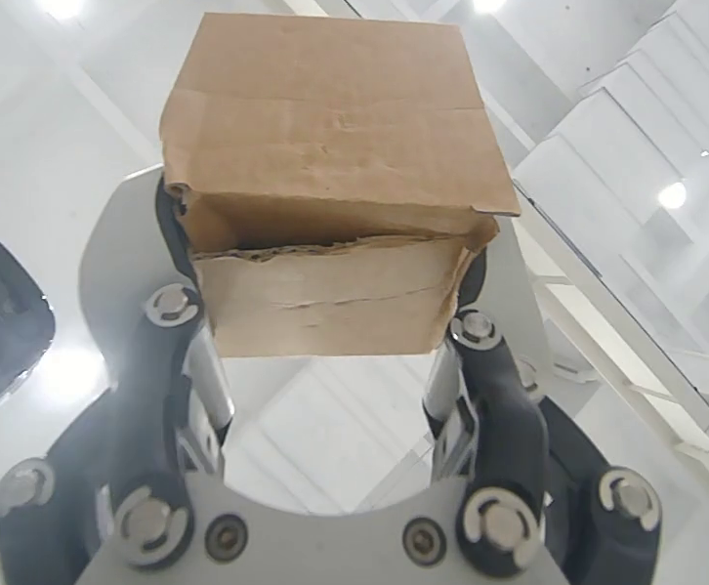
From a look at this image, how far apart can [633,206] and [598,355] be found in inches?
80.00

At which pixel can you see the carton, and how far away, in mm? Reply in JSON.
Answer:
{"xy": [333, 132], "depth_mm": 105}

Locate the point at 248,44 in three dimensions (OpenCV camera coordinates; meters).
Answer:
(-0.029, -0.069, 0.120)

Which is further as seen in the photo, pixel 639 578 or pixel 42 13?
pixel 42 13

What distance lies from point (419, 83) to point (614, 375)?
7.488 m

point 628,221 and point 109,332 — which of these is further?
point 628,221

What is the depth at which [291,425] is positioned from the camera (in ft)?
19.684

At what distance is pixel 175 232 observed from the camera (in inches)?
3.79

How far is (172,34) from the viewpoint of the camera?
16.648 feet

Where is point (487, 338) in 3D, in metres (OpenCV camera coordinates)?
(0.024, 0.008, 0.090)

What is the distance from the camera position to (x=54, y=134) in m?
4.981

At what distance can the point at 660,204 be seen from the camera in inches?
249.86

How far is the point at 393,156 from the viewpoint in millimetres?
104

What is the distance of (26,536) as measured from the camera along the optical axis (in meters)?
0.067

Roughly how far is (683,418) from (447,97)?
791.1 cm

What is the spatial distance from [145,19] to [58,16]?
3.439 feet

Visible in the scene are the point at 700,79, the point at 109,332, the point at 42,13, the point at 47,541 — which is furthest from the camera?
the point at 700,79

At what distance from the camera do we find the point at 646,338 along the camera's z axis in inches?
242.25
